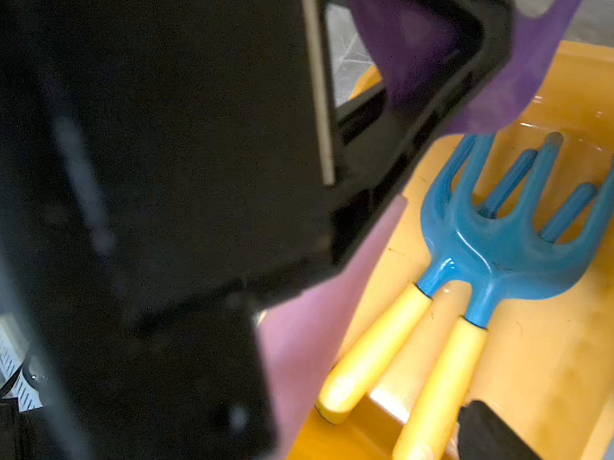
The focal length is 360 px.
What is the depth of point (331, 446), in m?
0.225
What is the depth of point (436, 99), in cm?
7.8
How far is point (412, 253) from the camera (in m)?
0.244
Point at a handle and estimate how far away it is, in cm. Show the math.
Location: (369, 356)
Endpoints: (322, 416), (422, 292)
Size in pixels = √((422 - 322)² + (416 - 292)²) = 159 px
Actual size ≈ 10.0 cm
Distance = focal length × actual size / size in pixels = 360 × 10.0 / 159 = 22.6 cm
